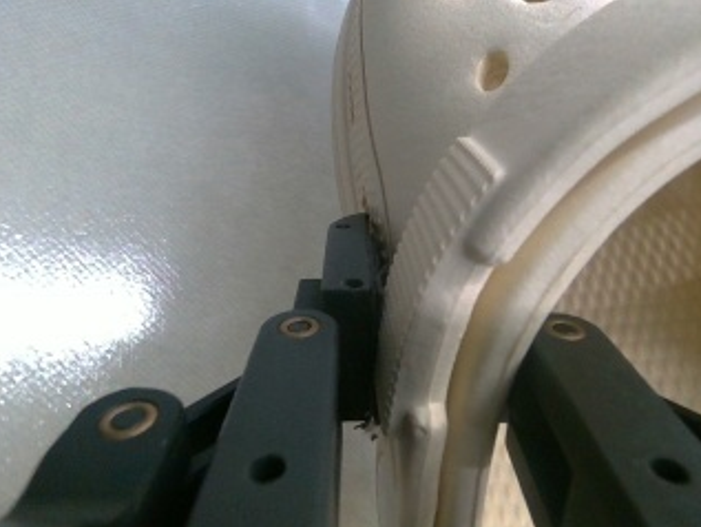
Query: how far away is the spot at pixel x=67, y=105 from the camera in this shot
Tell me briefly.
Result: 30.0cm or so.
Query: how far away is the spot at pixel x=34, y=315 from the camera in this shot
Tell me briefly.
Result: 26.1cm or so.
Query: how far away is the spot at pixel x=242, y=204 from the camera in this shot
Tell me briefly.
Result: 35.9cm or so.
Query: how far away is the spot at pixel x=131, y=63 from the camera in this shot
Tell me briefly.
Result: 33.2cm or so.
